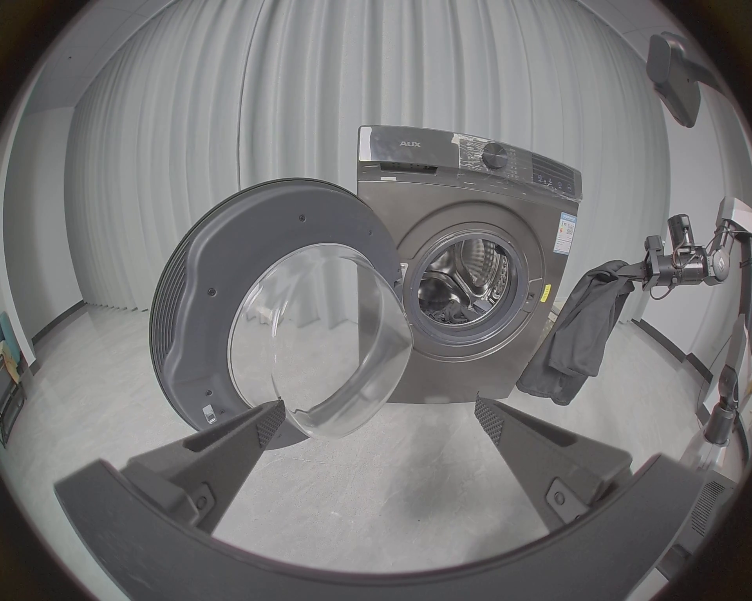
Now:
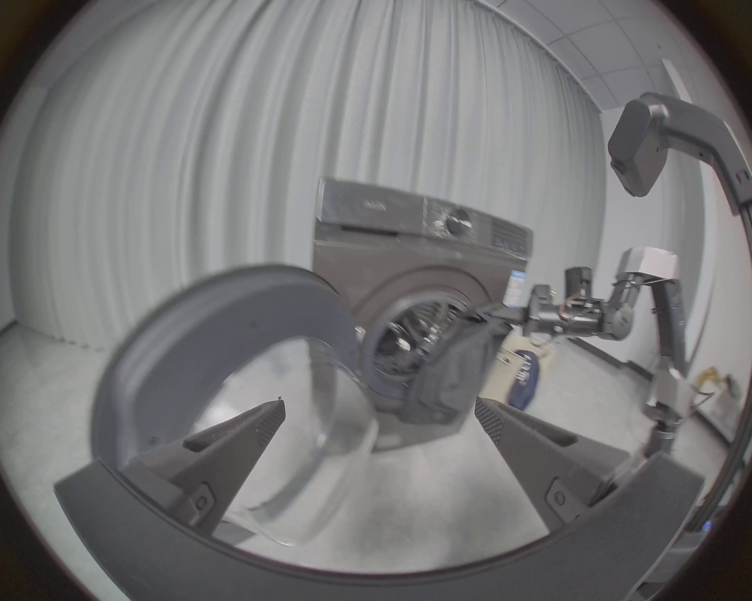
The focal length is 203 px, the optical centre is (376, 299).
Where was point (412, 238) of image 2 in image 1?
[450, 172]
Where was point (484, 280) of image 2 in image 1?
[530, 220]
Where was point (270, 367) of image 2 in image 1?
[312, 259]
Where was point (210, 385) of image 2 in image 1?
[261, 257]
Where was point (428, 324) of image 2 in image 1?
[479, 279]
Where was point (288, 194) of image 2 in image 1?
[338, 158]
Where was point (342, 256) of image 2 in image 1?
[384, 192]
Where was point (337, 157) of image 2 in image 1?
[380, 119]
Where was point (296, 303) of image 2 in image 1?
[336, 210]
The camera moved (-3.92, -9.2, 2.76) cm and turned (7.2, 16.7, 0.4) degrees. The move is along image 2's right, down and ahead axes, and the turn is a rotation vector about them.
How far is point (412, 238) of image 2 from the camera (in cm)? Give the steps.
In image 1: (450, 172)
Lens distortion: too large to triangulate
Estimated depth ≈ 40.5 cm
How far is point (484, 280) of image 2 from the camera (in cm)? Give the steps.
In image 1: (530, 220)
Lens distortion: too large to triangulate
Estimated depth ≈ 48.9 cm
